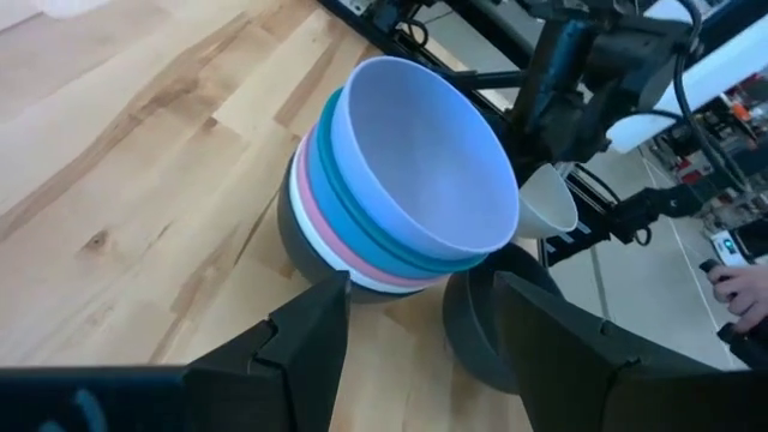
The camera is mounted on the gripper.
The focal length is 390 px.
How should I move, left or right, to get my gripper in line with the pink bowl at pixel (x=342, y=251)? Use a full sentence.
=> Measured against the claw, the pink bowl at pixel (x=342, y=251) lies left.
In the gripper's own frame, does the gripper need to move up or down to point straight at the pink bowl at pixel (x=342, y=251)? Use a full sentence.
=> In the gripper frame, pointing straight at the pink bowl at pixel (x=342, y=251) requires the gripper to move down.
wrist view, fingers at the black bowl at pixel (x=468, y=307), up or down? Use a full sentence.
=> In the camera picture, the vertical way to aim at the black bowl at pixel (x=468, y=307) is down.
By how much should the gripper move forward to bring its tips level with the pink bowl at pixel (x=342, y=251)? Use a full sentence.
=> Along where the gripper points, the separation between its tips and the pink bowl at pixel (x=342, y=251) is 120 millimetres.
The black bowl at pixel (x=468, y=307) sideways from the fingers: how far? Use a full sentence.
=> For the fingers to line up with the black bowl at pixel (x=468, y=307), the hand should shift 56 millimetres to the right.
